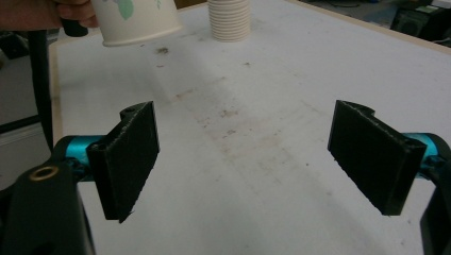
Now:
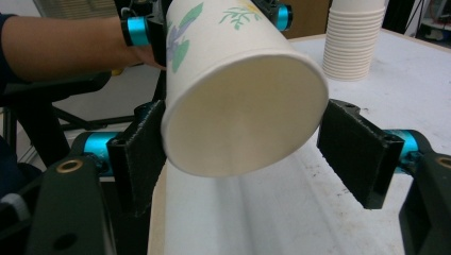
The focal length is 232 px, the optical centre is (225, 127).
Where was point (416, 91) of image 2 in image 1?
[285, 43]
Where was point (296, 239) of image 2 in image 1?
[191, 179]
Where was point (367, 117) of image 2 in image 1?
[248, 70]
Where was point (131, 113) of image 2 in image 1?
[30, 112]
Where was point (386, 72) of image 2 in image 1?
[264, 30]
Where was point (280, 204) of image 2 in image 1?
[177, 156]
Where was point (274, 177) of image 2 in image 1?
[172, 136]
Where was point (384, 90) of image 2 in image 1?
[262, 46]
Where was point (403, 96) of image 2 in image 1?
[276, 48]
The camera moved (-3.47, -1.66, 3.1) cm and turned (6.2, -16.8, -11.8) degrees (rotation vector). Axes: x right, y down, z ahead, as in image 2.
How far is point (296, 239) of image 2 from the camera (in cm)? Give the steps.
In image 1: (191, 179)
Lens distortion: small
Corrected for the turn = (191, 179) rotated by (-6.2, 16.8, 11.8) degrees = (246, 204)
Disparity in x = 246 - 296 = -50 px
Pixels from centre = 246 - 225 = 21 px
Depth = (focal length · move right - pixels from centre · move ahead) / disparity = (232 · (-3.47) - 21 · 3.1) / (-50) = (-805.04 - 65.1) / (-50) = -870.14 / (-50) = 17.4 cm
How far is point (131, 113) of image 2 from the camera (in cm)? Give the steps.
In image 1: (30, 112)
Lens distortion: small
Corrected for the turn = (30, 112) rotated by (-6.2, 16.8, 11.8) degrees = (129, 111)
Disparity in x = 129 - 131 = -2 px, too small to triangulate
Depth ≈ 154.7 cm
